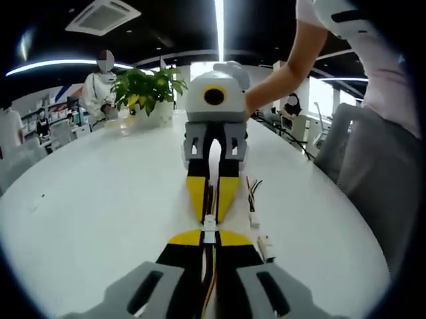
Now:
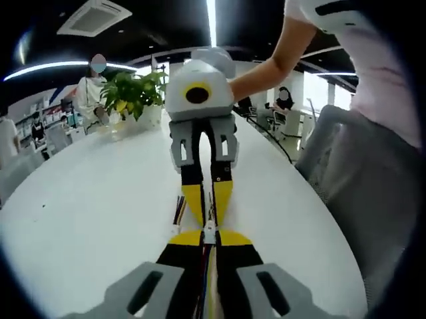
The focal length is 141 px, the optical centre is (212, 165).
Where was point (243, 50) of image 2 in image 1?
[250, 54]
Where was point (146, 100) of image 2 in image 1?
[158, 96]
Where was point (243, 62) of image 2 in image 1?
[251, 66]
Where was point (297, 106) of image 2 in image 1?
[303, 112]
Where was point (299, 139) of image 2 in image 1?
[304, 145]
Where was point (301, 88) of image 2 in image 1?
[307, 93]
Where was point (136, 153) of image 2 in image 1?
[148, 146]
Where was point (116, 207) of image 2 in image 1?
[128, 198]
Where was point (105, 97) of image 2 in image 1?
[115, 91]
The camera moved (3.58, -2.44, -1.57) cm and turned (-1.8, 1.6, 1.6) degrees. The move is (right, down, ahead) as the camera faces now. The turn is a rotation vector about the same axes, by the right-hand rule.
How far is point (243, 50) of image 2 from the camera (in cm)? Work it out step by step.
In image 1: (250, 54)
Lens distortion: too large to triangulate
Estimated depth ≈ 343.2 cm
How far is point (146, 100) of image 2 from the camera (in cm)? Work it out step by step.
In image 1: (158, 96)
Lens distortion: too large to triangulate
Estimated depth ≈ 55.9 cm
